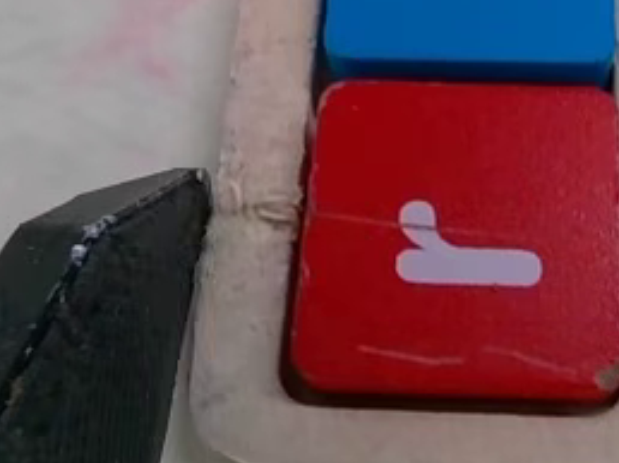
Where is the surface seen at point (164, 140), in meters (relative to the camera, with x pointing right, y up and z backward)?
(-0.015, 0.010, -0.104)

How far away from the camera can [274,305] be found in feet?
0.30

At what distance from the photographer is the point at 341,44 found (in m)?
0.10

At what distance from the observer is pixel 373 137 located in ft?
0.30

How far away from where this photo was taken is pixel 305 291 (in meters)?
0.09

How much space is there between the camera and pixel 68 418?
73 millimetres

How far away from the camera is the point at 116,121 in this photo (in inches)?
4.17

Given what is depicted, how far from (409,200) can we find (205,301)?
22 millimetres

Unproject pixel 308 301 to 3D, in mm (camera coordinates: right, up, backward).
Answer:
(0, -6, -88)

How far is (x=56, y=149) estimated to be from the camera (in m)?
0.11

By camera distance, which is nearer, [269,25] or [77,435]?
[77,435]

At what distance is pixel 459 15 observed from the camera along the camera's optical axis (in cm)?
9.4

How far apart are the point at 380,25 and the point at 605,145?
26mm

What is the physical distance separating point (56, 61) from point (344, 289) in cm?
4.5

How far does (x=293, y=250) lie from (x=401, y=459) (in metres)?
0.02

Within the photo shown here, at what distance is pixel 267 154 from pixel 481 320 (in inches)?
1.07

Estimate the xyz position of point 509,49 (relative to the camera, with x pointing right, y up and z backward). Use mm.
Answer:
(20, 18, -92)

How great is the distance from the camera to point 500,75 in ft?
0.31

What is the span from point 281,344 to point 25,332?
1.05 inches
